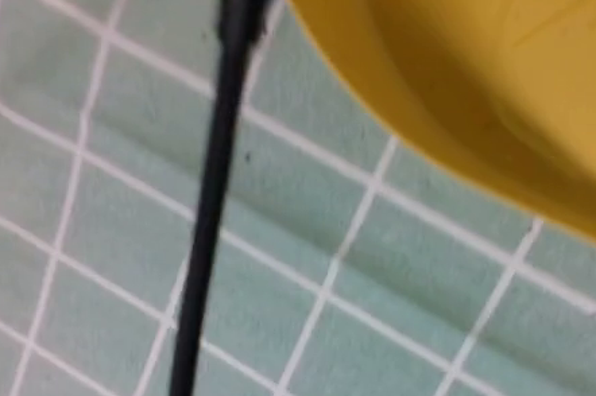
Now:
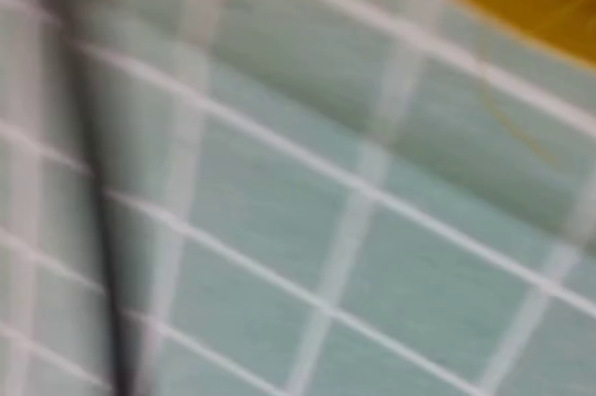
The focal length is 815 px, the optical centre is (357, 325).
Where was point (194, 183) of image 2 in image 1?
[184, 286]
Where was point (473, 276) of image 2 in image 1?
[400, 363]
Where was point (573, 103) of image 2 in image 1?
[474, 232]
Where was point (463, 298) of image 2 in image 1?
[391, 381]
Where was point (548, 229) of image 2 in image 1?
[456, 325]
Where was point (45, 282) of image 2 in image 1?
[36, 370]
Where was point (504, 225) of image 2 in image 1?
[425, 322]
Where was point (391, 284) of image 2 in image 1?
[336, 370]
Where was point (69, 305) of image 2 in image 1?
[54, 391]
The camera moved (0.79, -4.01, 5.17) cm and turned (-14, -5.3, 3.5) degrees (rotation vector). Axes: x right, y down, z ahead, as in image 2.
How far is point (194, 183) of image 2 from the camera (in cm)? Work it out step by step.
In image 1: (184, 286)
Lens distortion: small
With the camera's turn undone = (184, 286) rotated by (14, 5.3, -3.5) degrees = (248, 91)
Parallax in y = 91 - 183 = -92 px
Pixels from centre = 91 - 325 = -234 px
Depth = (focal length * move down - pixels from centre * move ahead) / parallax = (815 * (-4.01) - (-234) * 5.17) / (-92) = (-3268.15 - (-1209.78)) / (-92) = -2058.37 / (-92) = 22.4 cm
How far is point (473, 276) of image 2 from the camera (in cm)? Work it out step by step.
In image 1: (400, 363)
Lens distortion: small
With the camera's turn undone = (400, 363) rotated by (14, 5.3, -3.5) degrees = (474, 156)
Parallax in y = 156 - 276 = -120 px
Pixels from centre = 156 - 325 = -169 px
Depth = (focal length * move down - pixels from centre * move ahead) / parallax = (815 * (-4.01) - (-169) * 5.17) / (-120) = (-3268.15 - (-873.73)) / (-120) = -2394.42 / (-120) = 20.0 cm
